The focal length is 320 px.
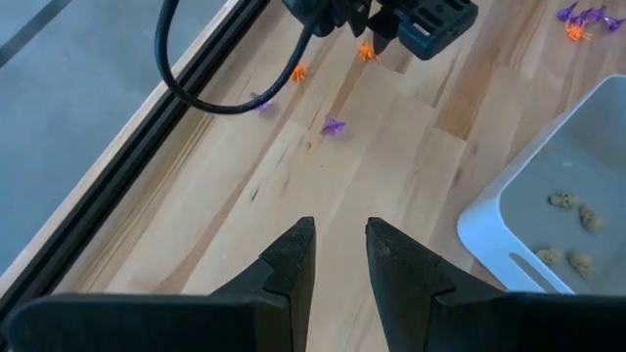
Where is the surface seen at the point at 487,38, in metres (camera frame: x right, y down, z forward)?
(0.210, -0.170, 0.381)

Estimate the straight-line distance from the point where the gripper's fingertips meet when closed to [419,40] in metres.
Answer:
0.18

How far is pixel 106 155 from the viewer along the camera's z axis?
0.30 metres

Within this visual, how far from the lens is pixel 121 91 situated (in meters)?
1.30

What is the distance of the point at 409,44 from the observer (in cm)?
23.9

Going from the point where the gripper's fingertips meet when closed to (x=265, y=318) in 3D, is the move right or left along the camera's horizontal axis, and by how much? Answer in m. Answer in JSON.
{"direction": "left", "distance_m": 0.016}

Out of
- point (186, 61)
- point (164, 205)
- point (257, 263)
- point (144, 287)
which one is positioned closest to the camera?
point (257, 263)

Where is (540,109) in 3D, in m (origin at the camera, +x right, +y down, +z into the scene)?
(0.253, -0.078, 0.352)

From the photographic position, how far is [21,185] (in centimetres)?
115.1

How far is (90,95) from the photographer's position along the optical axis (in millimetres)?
1288

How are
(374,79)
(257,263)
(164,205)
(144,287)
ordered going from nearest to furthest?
(257,263), (144,287), (164,205), (374,79)

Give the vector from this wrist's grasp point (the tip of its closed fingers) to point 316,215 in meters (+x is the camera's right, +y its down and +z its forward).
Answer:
(-0.009, 0.016, 0.190)

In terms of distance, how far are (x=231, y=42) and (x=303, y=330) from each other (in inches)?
13.49

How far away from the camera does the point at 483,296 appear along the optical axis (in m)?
0.06

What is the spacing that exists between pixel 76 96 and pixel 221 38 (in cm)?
129.9

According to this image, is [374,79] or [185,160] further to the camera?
[374,79]

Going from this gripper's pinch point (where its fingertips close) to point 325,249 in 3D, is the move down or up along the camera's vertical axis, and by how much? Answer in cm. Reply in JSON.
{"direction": "down", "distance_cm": 4.6}

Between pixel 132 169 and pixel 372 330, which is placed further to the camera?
pixel 132 169

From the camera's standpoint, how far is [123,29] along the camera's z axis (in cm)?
140.3

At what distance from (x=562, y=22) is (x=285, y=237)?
1.622 ft

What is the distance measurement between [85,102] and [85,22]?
418 millimetres

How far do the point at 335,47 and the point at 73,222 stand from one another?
314 mm

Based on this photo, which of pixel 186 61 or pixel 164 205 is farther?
pixel 186 61

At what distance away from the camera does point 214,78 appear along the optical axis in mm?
341

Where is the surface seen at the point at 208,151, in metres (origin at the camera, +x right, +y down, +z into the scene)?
(-0.105, -0.027, 0.314)

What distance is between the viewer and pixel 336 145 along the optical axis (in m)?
0.32

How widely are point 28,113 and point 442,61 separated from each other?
1.56m
